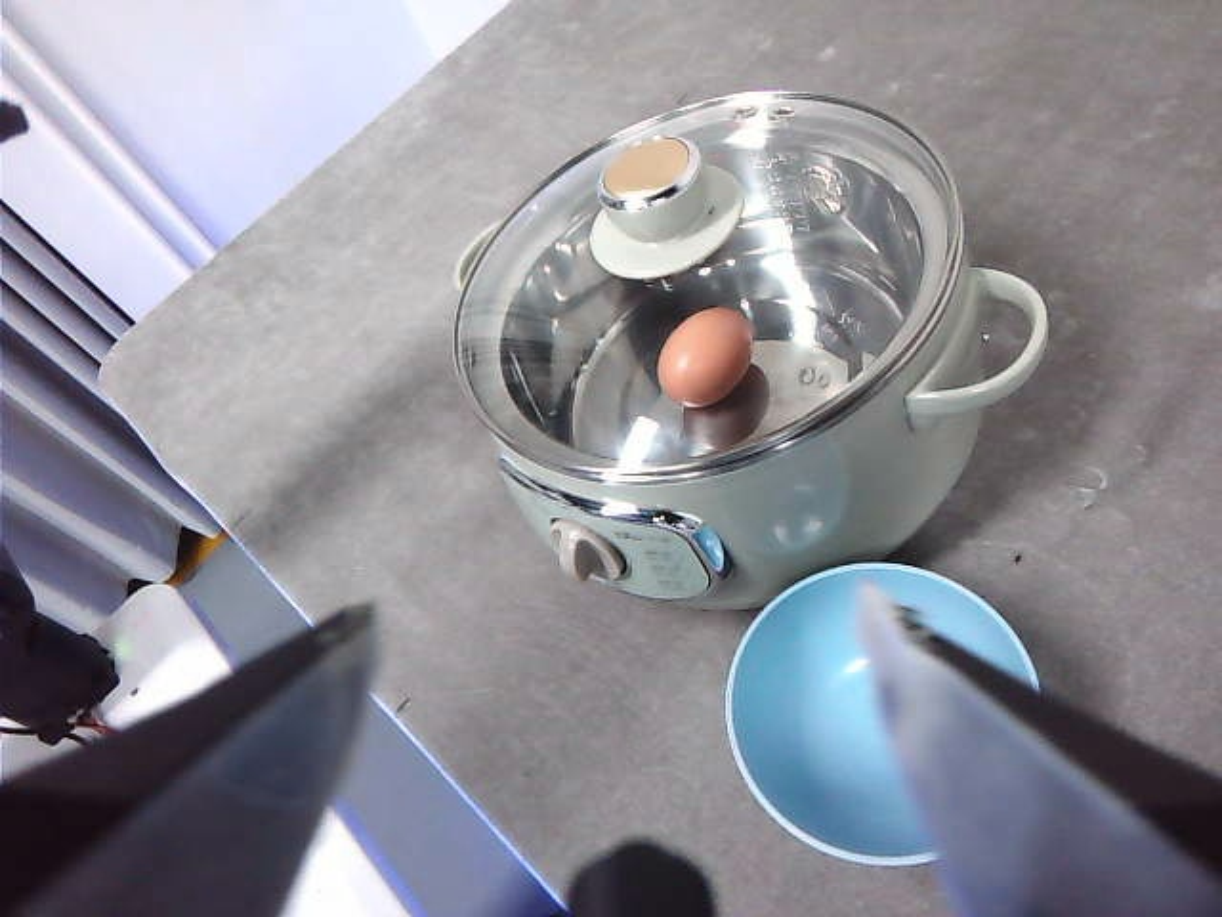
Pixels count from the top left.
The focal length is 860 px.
Question: Would the lid be right of centre in a horizontally flipped copy of this image?
Answer: No.

Question: If this photo were printed on thin paper and viewed from the printed side, on which side would the lid be: right or left?
Answer: Right.

